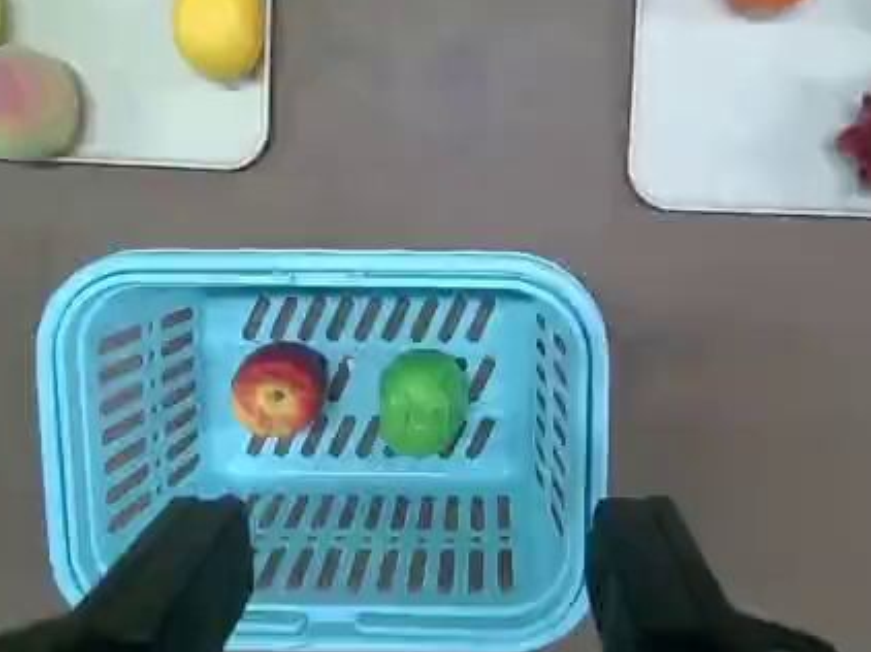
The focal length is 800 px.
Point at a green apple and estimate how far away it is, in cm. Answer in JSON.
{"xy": [422, 397], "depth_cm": 55.5}
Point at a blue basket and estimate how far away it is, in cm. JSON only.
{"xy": [323, 620], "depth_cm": 47.3}
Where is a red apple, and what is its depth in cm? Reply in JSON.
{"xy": [279, 388], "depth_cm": 56.6}
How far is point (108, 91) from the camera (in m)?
0.602
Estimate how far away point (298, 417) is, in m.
0.570
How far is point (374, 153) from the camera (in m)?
0.605
